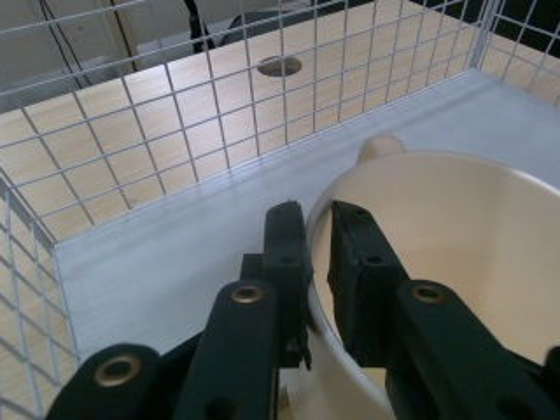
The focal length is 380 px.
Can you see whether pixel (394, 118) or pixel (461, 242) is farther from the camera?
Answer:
pixel (394, 118)
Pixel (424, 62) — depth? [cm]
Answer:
40.1 centimeters
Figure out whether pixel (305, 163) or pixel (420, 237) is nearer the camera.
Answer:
pixel (420, 237)
